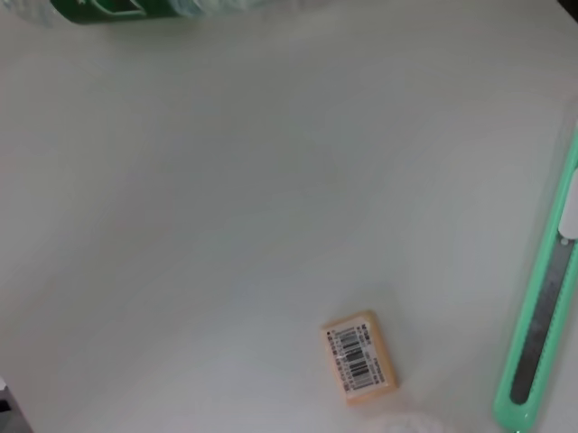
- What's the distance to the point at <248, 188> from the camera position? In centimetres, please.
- 24.5 cm
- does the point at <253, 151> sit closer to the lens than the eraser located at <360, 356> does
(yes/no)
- no
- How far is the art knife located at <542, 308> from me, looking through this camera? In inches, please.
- 8.1 in
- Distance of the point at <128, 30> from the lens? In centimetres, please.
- 27.9 cm
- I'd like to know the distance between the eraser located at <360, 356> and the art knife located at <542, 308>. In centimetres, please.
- 7.0 cm
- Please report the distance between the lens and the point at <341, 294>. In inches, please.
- 8.9 in
